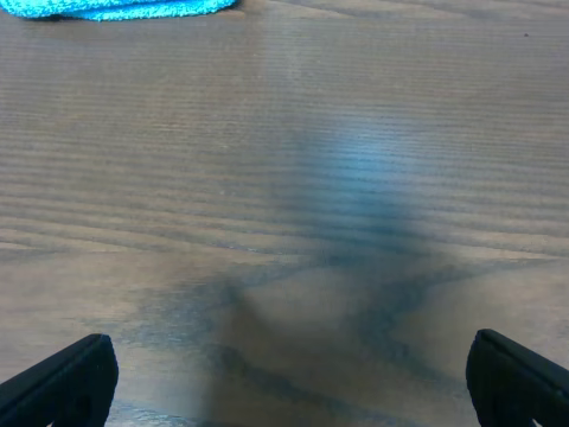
Question: Say how far pixel (30, 252) is from pixel (526, 99). [inches]
Answer: 11.8 in

Question: Estimate the camera's range to pixel (235, 370). [inches]
Answer: 6.8 in

Question: For pixel (30, 252) and pixel (526, 99), which is farther from the camera?
Answer: pixel (526, 99)

